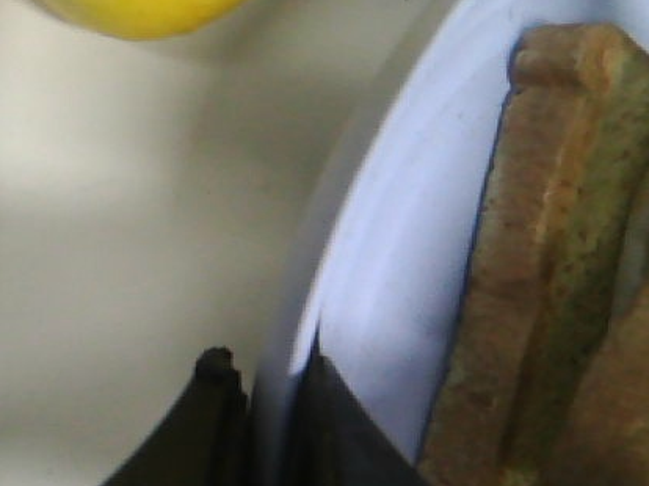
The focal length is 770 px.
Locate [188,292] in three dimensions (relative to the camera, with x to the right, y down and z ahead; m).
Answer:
(-0.033, 0.012, 0.184)

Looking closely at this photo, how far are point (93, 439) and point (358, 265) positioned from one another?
72 millimetres

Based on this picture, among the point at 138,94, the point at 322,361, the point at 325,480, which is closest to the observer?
the point at 325,480

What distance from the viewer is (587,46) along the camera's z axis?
0.475ft

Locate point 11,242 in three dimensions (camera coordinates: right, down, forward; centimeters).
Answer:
(-6.3, 0.0, 15.3)

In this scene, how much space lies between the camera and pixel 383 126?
0.352 feet

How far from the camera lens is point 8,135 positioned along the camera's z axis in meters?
0.153

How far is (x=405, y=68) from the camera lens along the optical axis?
113mm

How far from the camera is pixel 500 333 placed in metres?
0.152

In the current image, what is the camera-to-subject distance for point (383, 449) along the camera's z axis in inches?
3.61

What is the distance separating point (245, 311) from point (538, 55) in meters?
0.093

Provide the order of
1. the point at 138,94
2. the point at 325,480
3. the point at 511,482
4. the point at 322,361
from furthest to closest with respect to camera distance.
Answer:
the point at 138,94 → the point at 511,482 → the point at 322,361 → the point at 325,480

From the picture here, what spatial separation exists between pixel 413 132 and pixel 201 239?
67 millimetres

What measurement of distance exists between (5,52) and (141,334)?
0.067 m

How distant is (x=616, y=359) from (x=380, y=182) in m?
0.049

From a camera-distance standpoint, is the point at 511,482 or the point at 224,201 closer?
the point at 511,482

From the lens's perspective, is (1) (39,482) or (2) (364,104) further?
(1) (39,482)

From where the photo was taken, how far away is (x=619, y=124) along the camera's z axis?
0.151 meters

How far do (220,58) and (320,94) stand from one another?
36 millimetres

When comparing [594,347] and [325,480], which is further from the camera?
[594,347]

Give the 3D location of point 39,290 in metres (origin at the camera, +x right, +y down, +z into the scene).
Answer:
(-0.059, 0.010, 0.157)

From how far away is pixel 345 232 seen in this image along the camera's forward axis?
0.106m

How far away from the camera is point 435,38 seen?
0.113 meters
